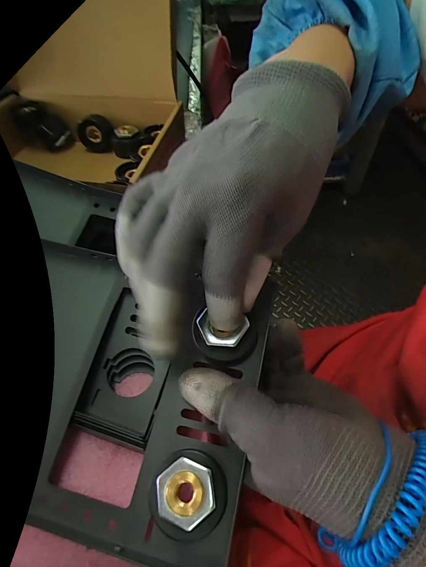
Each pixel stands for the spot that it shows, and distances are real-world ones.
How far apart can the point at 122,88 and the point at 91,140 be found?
0.07 meters

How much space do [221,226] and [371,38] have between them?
171mm

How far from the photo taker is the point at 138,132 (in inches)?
15.65

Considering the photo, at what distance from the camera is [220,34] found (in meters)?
0.83

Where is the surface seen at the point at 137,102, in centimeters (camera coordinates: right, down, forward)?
(-9.0, -21.6, 39.5)

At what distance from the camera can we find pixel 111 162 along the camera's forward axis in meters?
0.42

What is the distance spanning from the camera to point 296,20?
24.6cm

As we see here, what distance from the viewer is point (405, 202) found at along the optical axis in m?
1.47

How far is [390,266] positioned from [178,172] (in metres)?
1.37

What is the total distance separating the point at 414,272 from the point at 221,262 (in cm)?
142.6

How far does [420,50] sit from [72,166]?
386 mm

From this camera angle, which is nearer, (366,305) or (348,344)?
(348,344)

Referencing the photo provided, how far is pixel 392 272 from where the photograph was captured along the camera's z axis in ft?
4.32

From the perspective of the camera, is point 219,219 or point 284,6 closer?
point 219,219

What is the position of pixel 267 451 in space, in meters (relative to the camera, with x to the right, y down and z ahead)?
(0.023, 0.071, 0.141)

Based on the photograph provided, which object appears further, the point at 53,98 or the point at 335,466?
the point at 53,98

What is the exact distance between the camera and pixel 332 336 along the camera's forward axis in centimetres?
41.7

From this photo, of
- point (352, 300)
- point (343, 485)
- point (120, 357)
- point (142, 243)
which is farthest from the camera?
point (352, 300)

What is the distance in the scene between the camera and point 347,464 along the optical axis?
129 millimetres

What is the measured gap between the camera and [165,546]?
160mm

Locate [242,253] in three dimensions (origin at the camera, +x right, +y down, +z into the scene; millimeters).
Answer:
(13, -13, 146)

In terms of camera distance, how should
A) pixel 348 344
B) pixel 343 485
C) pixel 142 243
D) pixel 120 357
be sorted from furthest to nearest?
pixel 348 344
pixel 120 357
pixel 142 243
pixel 343 485

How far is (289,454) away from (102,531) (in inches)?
4.13
